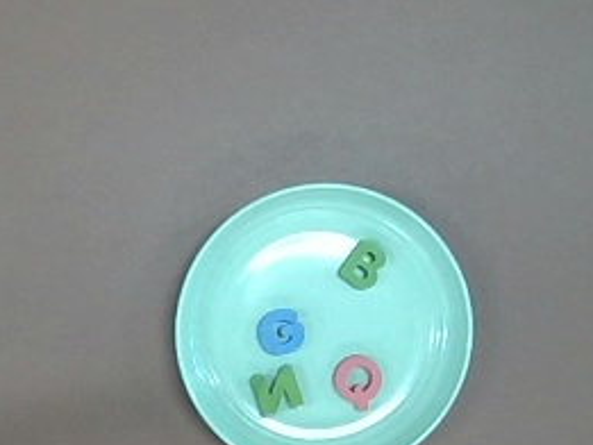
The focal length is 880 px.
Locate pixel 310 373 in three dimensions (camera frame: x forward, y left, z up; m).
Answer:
(0.609, -0.009, -0.105)

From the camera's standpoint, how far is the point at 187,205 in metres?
0.612

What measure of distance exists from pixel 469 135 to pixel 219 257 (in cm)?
19.0

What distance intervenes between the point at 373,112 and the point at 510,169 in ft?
0.331

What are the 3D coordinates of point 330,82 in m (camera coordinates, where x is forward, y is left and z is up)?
(0.629, -0.021, 0.094)

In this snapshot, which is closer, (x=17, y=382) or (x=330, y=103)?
(x=17, y=382)

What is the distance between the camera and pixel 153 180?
610mm

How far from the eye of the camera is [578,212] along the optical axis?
0.644 m

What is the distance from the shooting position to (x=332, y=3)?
0.632 meters

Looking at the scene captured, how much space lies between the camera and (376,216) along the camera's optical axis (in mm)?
618

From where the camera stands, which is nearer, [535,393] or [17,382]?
[17,382]

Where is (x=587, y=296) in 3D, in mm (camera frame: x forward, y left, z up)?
(642, -196, -53)

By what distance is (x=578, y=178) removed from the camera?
0.645 metres

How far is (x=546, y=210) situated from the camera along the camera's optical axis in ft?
2.105

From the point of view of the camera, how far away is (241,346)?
60.7 centimetres

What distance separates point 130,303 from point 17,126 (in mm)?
146

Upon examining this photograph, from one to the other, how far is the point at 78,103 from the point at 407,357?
0.287 metres

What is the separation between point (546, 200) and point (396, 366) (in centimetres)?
15.2

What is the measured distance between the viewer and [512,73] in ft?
2.113

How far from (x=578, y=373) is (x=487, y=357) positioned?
6.3 centimetres
